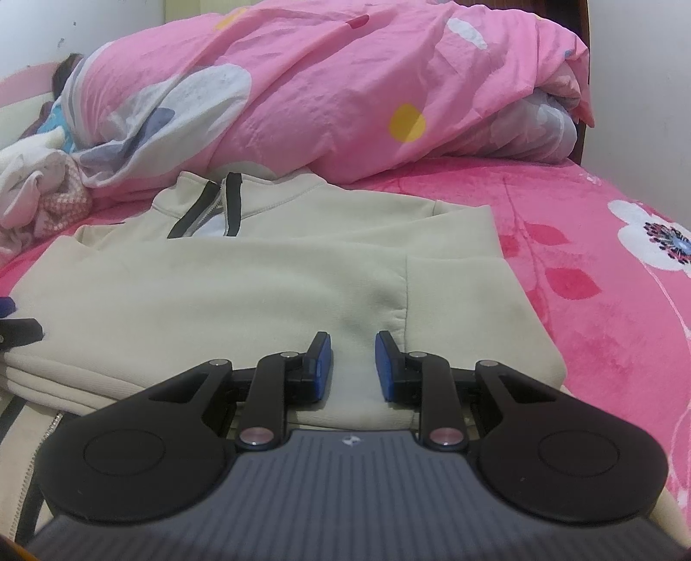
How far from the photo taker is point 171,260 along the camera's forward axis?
0.708ft

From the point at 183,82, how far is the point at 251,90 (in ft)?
0.311

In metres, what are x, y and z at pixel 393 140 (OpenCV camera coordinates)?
(0.052, -0.159, 0.374)

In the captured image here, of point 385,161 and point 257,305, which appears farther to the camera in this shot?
point 385,161

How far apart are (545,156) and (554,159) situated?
0.029 metres

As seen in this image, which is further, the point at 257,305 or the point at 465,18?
the point at 465,18

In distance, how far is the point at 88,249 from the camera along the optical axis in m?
0.257

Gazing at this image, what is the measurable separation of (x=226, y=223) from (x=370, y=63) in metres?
0.254

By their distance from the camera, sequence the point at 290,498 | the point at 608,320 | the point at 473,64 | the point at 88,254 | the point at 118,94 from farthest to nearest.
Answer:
the point at 473,64 > the point at 118,94 > the point at 88,254 > the point at 608,320 > the point at 290,498

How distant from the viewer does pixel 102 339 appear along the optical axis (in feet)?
0.422

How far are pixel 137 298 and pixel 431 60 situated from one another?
437mm

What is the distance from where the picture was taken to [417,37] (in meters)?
0.369

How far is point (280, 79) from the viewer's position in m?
0.311

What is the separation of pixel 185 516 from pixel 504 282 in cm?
15.6

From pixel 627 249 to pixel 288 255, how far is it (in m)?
0.326

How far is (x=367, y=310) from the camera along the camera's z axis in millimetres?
157

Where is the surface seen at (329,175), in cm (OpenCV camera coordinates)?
(-2.5, -10.8, 36.3)

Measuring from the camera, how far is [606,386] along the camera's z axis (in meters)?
0.122

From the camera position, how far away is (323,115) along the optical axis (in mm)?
319

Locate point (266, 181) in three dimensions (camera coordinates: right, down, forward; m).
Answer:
(-0.092, -0.094, 0.330)

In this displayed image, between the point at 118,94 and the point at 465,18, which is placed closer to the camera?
the point at 118,94

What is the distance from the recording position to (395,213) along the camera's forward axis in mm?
279

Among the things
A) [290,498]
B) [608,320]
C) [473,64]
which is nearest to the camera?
[290,498]
